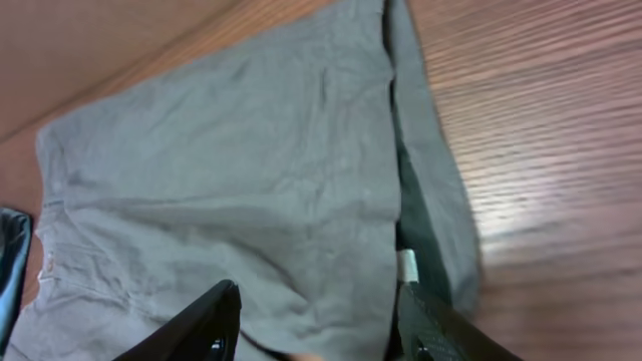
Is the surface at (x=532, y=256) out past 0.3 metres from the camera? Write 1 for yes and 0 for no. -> 0
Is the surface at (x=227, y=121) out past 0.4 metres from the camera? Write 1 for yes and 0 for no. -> 0
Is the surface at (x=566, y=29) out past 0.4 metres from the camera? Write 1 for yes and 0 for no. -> 0
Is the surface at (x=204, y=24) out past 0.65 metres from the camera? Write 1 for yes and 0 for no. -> 0
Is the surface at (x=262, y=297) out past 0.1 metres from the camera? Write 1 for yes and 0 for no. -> 1
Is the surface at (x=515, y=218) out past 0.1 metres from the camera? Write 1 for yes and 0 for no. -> 1
